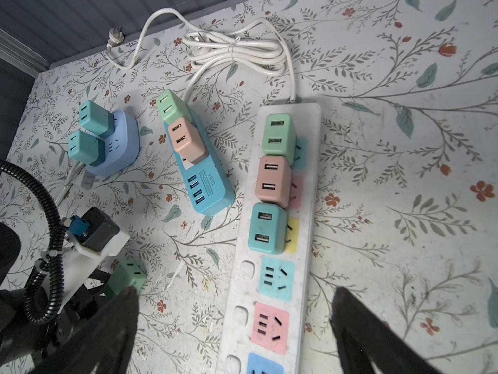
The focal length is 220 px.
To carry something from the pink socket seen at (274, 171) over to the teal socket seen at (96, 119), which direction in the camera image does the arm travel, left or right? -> left
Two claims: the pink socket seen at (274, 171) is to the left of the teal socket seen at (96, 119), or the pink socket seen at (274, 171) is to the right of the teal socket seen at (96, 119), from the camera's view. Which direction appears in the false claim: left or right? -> left
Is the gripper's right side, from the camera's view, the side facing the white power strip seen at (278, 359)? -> yes
